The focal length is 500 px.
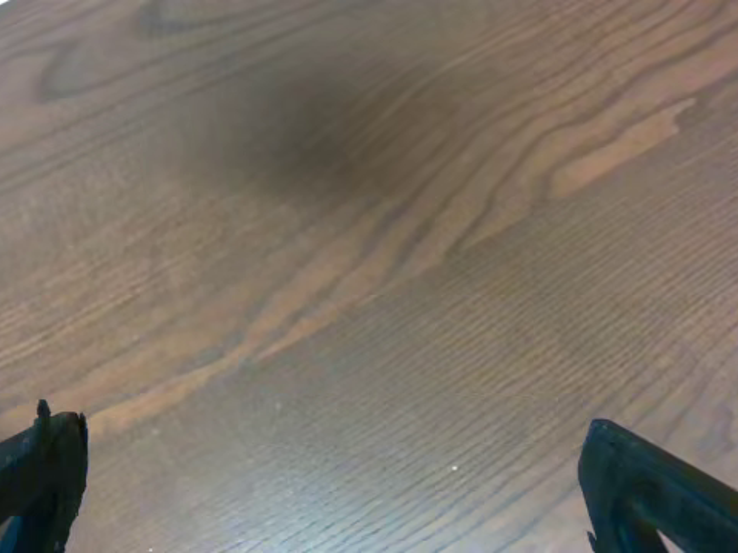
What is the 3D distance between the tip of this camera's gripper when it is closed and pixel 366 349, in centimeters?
22.4

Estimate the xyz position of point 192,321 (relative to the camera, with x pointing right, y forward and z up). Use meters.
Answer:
(-0.116, 0.322, -0.030)

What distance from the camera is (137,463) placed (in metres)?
0.304

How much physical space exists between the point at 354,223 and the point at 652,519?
0.897ft

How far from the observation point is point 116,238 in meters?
0.333

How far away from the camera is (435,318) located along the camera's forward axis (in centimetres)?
32.3

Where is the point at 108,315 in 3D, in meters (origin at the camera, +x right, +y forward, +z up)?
(-0.175, 0.322, -0.026)

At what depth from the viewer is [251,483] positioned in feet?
0.991

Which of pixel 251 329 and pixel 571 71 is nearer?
pixel 251 329

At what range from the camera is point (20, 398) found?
31.1 cm

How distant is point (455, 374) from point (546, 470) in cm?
7.7

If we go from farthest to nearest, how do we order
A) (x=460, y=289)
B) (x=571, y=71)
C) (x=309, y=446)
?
(x=571, y=71) > (x=460, y=289) > (x=309, y=446)

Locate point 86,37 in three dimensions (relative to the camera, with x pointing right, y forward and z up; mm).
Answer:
(-217, 364, 184)

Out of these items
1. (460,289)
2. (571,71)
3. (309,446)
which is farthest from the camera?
(571,71)

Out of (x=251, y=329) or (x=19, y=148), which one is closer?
(x=251, y=329)

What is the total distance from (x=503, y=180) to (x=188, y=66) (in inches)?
9.54

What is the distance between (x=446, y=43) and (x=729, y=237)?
22.7 centimetres

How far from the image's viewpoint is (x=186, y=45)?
363 mm

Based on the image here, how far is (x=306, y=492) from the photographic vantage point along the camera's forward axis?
0.301 m

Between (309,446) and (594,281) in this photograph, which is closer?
(309,446)

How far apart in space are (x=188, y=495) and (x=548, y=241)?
0.916ft

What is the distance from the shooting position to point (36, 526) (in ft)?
0.257

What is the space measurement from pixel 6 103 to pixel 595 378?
0.456 metres

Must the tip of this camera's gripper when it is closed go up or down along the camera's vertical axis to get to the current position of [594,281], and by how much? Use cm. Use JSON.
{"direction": "up", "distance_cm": 3.1}

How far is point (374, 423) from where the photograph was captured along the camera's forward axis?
310 mm

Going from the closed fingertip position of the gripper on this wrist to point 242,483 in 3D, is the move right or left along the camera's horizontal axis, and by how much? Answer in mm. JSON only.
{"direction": "left", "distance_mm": 71}

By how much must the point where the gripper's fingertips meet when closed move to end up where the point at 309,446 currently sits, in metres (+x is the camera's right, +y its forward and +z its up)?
(-0.030, 0.212, -0.071)
